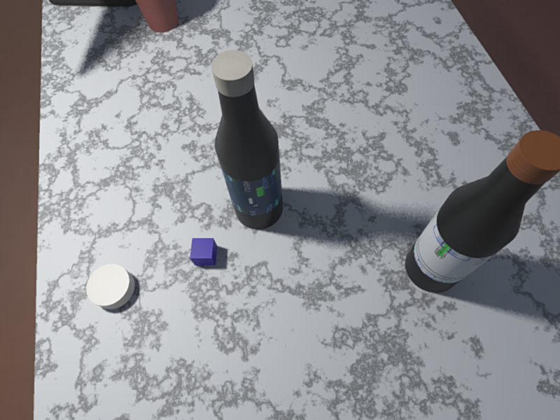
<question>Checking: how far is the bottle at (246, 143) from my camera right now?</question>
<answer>0.34 m</answer>
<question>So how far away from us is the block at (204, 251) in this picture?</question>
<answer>0.45 m</answer>
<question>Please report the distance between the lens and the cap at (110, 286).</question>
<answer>0.44 m</answer>
